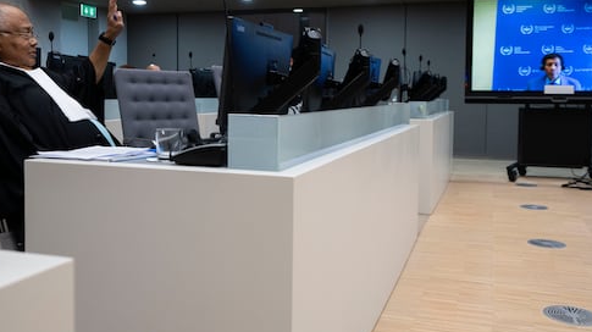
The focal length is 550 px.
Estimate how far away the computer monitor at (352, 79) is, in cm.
262.3
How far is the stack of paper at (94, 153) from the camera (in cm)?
157.0
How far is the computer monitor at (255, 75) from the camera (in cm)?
162.7
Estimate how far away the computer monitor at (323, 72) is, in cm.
169.3
